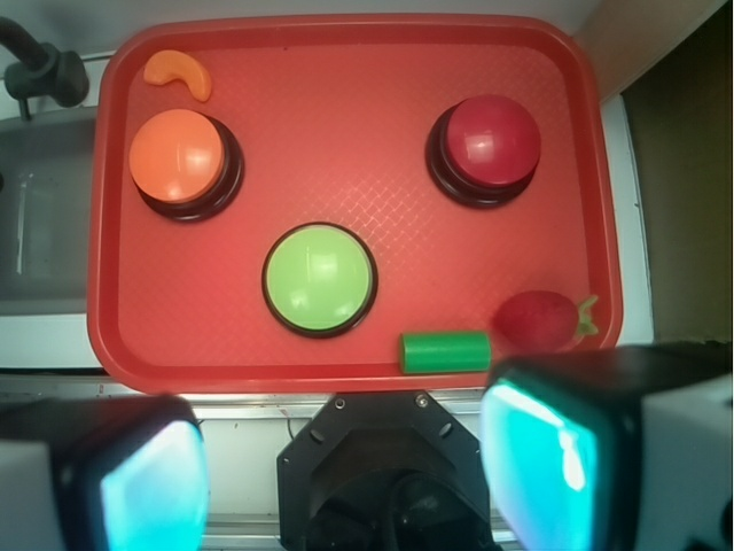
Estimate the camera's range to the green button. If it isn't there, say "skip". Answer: 260 mm
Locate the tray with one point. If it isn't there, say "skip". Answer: (229, 363)
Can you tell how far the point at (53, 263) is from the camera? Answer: 293 mm
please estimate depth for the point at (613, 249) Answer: 289 mm
